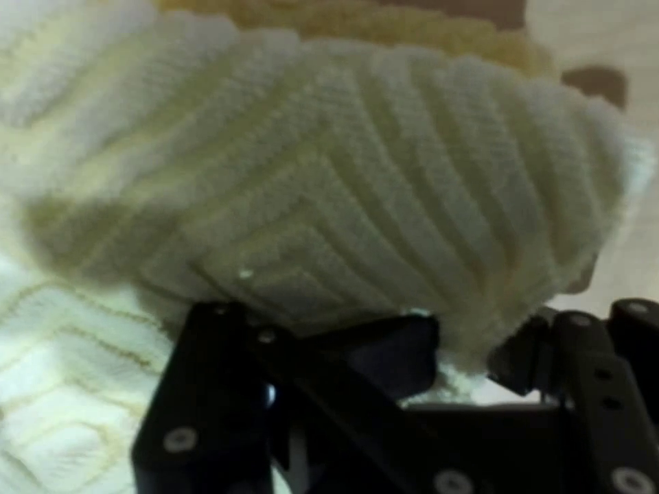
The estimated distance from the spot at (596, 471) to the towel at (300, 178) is 0.086 meters.
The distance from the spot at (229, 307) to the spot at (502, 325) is 0.072 meters.
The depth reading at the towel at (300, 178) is 0.126 meters.
